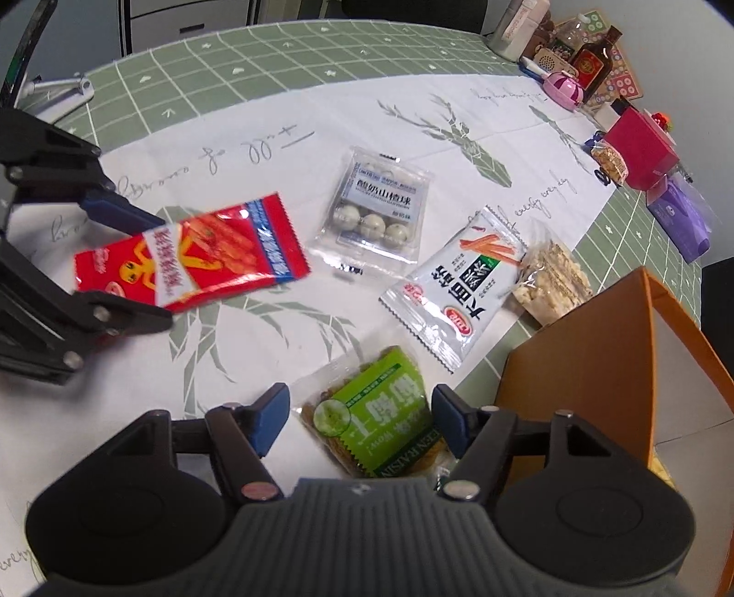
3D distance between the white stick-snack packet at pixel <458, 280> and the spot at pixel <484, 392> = 8 centimetres
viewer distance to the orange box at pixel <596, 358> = 13 centimetres
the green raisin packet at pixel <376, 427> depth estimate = 15 centimetres
